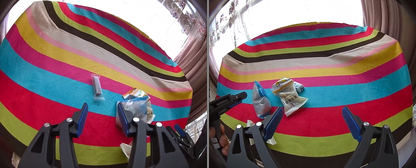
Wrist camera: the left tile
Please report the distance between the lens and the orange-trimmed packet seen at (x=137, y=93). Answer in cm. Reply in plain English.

The distance from the camera to the orange-trimmed packet seen at (x=137, y=93) is 19.7 cm.

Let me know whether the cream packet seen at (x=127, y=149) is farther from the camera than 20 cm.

No

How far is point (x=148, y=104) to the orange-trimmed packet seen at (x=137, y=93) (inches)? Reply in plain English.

As the crow flies, point (x=148, y=104) to the orange-trimmed packet seen at (x=137, y=93) is 2.0 in.

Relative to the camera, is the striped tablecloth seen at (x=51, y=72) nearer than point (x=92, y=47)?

Yes

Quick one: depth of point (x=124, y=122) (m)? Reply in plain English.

In camera coordinates, point (x=124, y=122) has a depth of 0.076 m.

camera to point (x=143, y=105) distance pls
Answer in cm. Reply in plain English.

In camera coordinates, point (x=143, y=105) has a depth of 13.0 cm.

